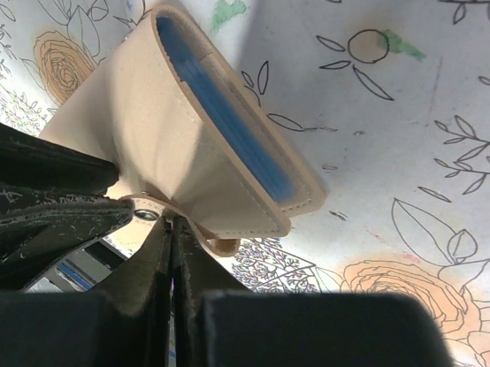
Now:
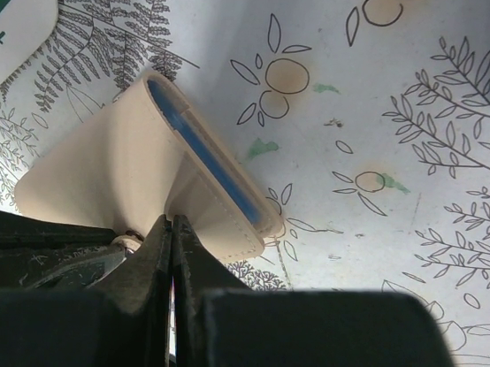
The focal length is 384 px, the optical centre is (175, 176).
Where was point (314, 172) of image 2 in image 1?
[294, 41]
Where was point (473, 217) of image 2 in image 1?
out of view
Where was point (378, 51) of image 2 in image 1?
out of view
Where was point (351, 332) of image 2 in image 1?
on the gripper
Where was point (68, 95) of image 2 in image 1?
out of view
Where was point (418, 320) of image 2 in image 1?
on the gripper
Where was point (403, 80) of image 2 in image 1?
out of view
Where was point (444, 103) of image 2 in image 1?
out of view
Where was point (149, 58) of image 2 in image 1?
out of view
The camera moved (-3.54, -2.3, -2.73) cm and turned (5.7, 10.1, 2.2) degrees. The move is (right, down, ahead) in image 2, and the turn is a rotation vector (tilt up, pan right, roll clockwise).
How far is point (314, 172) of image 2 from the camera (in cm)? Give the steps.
In image 1: (294, 41)
Lens distortion: small
Corrected for the turn = (294, 41) rotated by (-5.7, -10.1, -2.2) degrees = (216, 84)
Disparity in x = 216 - 314 = -98 px
Pixels from centre = 216 - 175 = 41 px
Depth = (focal length * move right - pixels from centre * move ahead) / disparity = (384 * (-3.54) - 41 * (-2.73)) / (-98) = (-1359.36 - (-111.93)) / (-98) = -1247.43 / (-98) = 12.7 cm
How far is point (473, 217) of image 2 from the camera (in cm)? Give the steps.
In image 1: out of view, so can't triangulate
Estimated depth ≈ 11.3 cm
